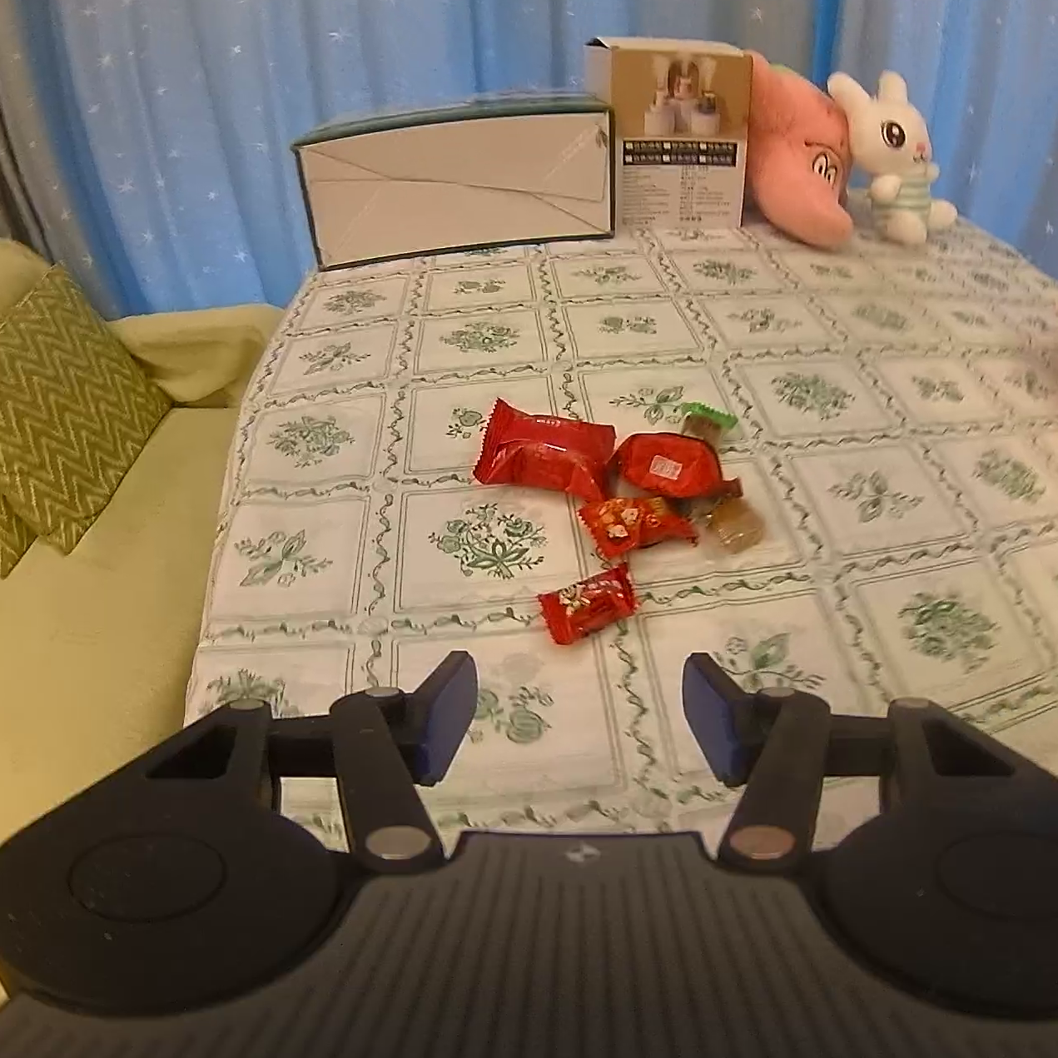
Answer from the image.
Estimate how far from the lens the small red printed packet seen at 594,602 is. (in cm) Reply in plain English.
Roughly 24.4 centimetres.
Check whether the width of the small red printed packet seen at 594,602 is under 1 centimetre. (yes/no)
No
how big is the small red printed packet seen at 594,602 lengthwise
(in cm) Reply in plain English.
I'd say 3.7 centimetres.
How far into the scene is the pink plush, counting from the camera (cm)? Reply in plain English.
51.6 centimetres from the camera.
